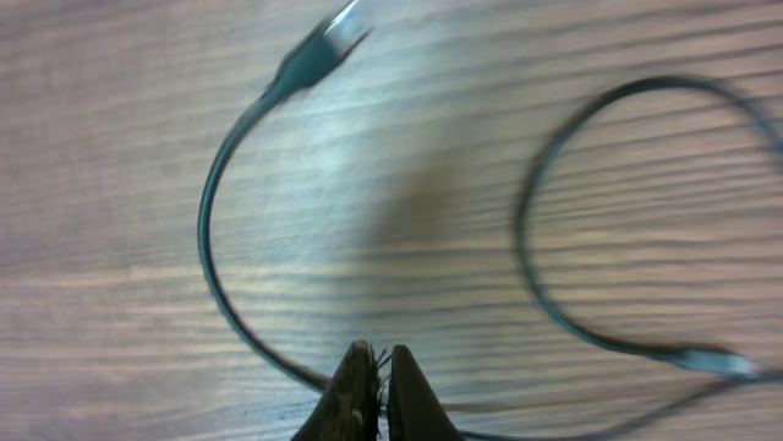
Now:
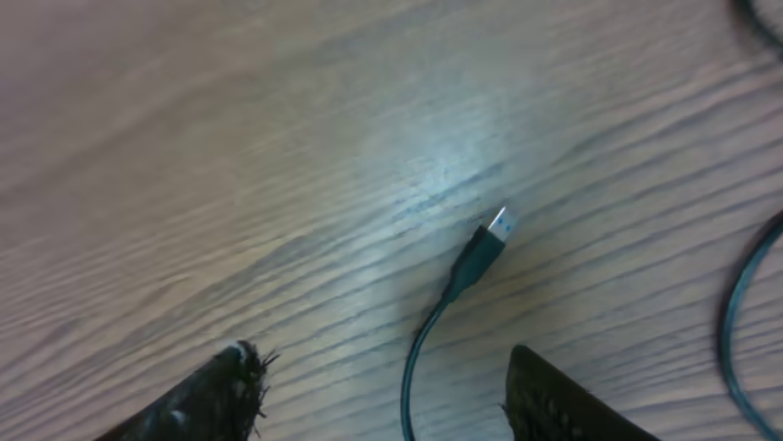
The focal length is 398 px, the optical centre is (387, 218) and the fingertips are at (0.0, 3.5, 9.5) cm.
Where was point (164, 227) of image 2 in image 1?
out of view
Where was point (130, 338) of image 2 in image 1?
out of view
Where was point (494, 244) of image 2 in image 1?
[330, 50]
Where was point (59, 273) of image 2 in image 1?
out of view
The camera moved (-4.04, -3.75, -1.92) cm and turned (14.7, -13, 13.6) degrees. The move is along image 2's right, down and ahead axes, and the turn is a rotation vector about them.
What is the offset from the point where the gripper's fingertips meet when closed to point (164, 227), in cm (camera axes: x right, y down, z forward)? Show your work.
Match in image 1: out of view, so can't triangulate
Estimated depth: about 22.6 cm
Right of the camera = (x - centre x) * depth / focal length = (164 - 387) * 22.6 / 398 = -12.7 cm
Down from the camera = (y - centre y) * depth / focal length = (227 - 218) * 22.6 / 398 = 0.5 cm
Offset = (right, down, depth) - fingertips = (-12.7, 0.5, 22.6) - (0.0, 3.5, 9.5) = (-12.7, -3.0, 13.1) cm
If I closed now, would that point be between the fingertips? no
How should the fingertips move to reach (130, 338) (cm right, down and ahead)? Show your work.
Match in image 1: out of view, so can't triangulate
Estimated depth: about 22.8 cm
Right of the camera: about -14.9 cm
Down from the camera: about 6.9 cm
Offset = (right, down, depth) - fingertips = (-14.9, 6.9, 22.8) - (0.0, 3.5, 9.5) = (-14.9, 3.4, 13.3) cm
If I closed now, would that point be between the fingertips? no
